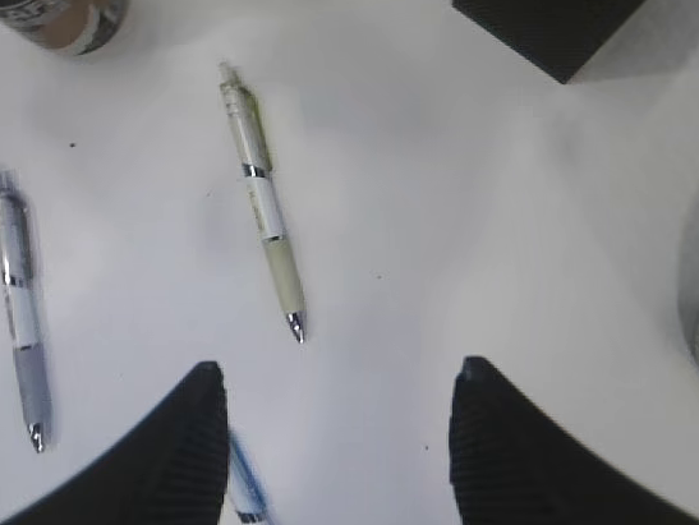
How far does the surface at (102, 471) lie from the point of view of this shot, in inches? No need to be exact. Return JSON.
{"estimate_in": 3}
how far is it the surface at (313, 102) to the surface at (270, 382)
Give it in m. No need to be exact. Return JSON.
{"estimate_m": 0.15}
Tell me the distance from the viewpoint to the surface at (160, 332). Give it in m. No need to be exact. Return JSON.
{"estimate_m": 0.33}
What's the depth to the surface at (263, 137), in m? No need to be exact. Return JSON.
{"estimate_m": 0.32}
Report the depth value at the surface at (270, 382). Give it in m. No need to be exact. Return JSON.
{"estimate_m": 0.32}
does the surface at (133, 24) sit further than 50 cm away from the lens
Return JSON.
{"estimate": false}
